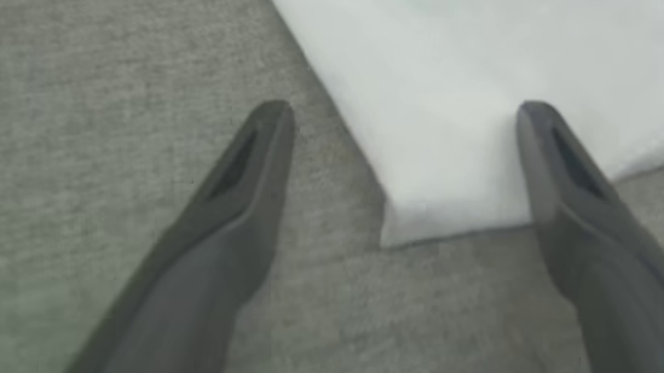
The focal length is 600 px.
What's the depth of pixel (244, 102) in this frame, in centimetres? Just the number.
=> 10.4
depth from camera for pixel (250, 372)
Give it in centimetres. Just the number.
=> 9.0
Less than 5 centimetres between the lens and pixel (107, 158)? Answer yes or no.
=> no
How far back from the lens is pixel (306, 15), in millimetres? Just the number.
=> 108
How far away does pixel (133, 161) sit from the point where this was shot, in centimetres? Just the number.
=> 10.0
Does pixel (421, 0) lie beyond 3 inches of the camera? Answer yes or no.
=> yes
